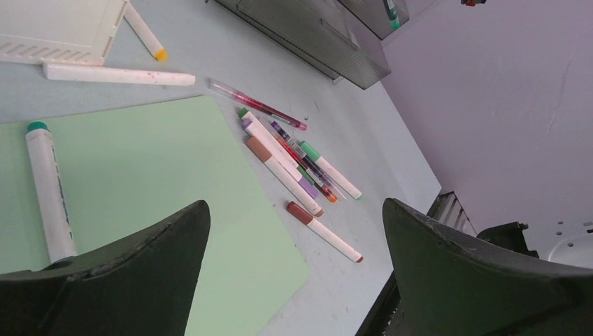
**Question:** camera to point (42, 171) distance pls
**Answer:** 19 cm

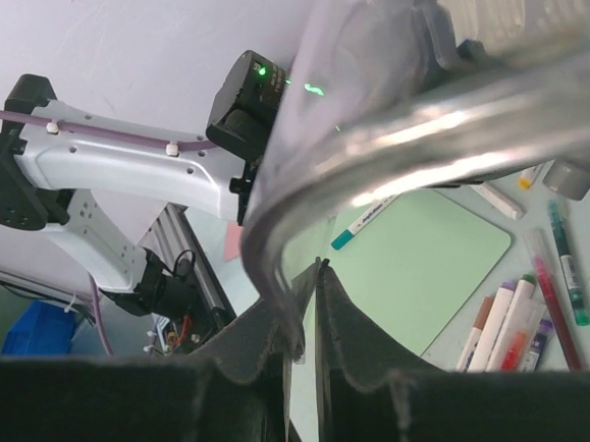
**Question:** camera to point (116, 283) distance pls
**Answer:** 59 cm

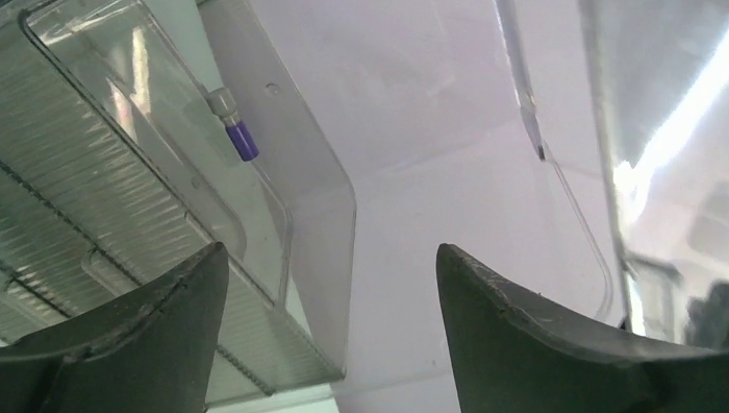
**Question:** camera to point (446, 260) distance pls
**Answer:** 14 cm

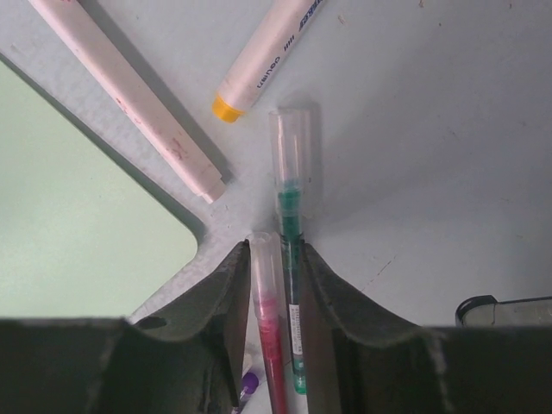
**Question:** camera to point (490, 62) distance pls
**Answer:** 13 cm

